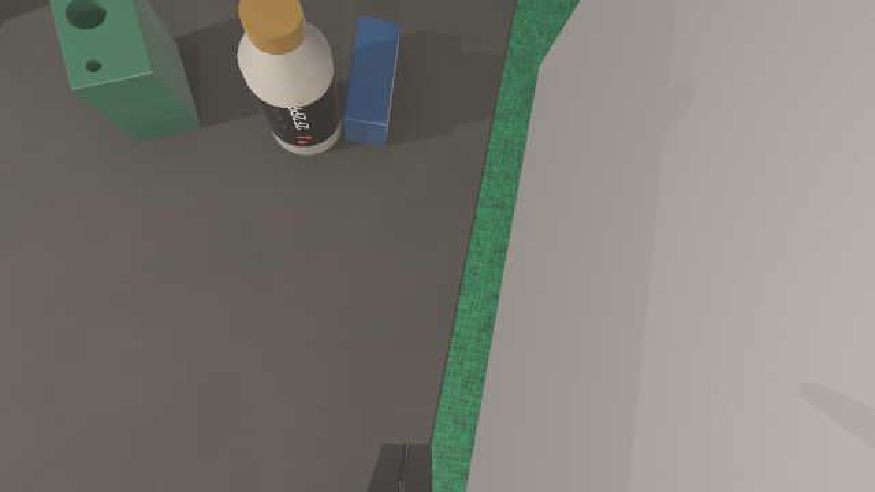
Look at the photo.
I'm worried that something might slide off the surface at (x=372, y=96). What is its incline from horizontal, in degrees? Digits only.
0

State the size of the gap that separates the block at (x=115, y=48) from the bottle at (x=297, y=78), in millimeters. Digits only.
48

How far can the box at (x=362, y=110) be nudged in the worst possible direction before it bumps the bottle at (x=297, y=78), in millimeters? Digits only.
5

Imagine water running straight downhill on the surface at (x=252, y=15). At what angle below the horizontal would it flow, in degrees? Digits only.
0

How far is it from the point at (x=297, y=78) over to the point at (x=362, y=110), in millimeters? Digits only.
66

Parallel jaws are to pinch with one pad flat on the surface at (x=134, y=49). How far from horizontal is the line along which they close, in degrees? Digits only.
90

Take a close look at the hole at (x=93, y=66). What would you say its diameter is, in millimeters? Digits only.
8

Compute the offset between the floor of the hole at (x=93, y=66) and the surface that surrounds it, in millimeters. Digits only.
8

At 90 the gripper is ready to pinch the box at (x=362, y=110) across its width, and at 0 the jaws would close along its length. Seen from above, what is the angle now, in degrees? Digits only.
85

